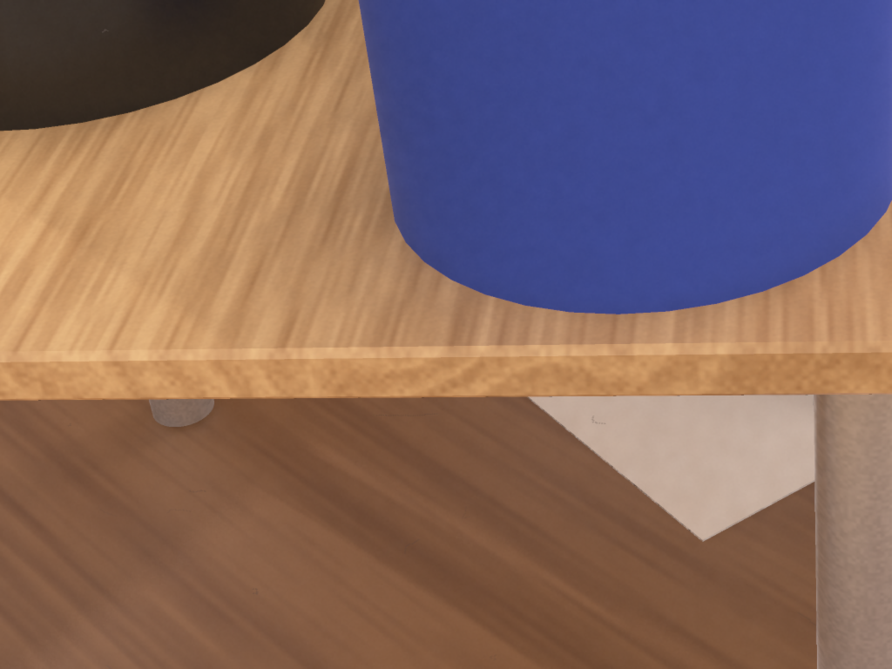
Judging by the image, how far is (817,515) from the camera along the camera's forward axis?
0.256m

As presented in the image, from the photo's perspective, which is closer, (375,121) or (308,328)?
(308,328)

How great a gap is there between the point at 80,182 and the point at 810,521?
193 millimetres

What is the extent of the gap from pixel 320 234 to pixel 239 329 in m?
0.024

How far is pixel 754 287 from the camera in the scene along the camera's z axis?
0.755ft

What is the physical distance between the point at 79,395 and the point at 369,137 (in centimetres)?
6.3

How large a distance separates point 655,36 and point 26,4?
115 millimetres

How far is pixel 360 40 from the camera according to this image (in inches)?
12.02

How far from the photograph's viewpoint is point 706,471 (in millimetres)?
417

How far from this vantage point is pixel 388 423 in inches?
17.61

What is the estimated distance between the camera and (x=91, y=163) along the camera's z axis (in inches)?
11.08

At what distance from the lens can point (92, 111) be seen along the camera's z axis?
0.292 metres

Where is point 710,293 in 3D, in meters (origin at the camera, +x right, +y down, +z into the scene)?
(0.033, -0.005, 0.229)

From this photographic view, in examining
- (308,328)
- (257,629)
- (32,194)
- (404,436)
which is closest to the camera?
(308,328)

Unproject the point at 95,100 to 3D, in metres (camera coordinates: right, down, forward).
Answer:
(-0.056, -0.037, 0.291)

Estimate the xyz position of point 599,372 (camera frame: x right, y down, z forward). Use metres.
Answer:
(0.019, 0.005, 0.227)

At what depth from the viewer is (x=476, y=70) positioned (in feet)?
0.714

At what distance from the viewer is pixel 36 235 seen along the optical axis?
0.870 ft

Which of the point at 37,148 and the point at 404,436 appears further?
the point at 404,436

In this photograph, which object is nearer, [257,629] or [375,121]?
[375,121]

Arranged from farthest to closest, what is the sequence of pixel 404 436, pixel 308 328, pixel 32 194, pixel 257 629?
1. pixel 404 436
2. pixel 257 629
3. pixel 32 194
4. pixel 308 328

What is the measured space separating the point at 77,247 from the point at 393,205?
0.046m

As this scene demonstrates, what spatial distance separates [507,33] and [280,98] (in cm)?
8.6
